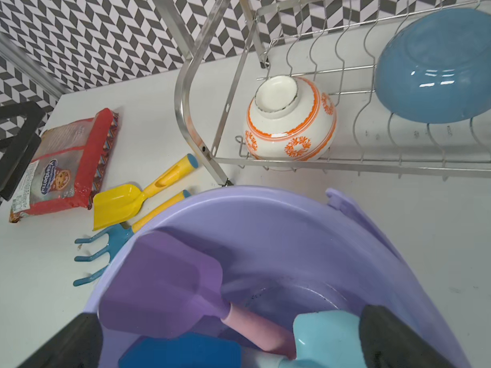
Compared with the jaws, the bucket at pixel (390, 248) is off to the right.
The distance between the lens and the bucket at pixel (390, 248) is 4.9 inches.
